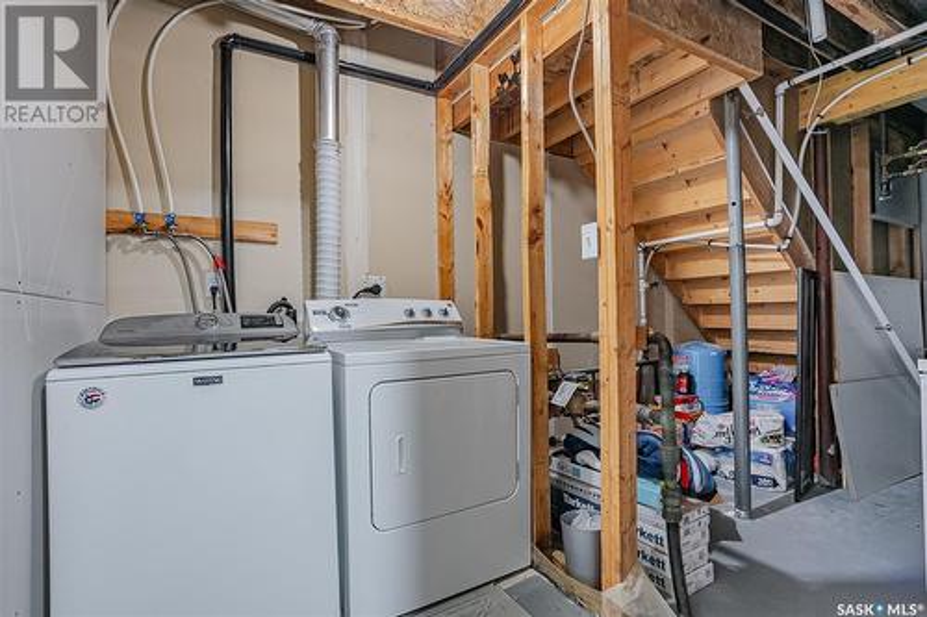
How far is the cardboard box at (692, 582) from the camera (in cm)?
171.8
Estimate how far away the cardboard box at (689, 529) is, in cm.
172.2
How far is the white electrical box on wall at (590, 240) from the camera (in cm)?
168.6
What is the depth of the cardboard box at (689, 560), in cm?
172.1
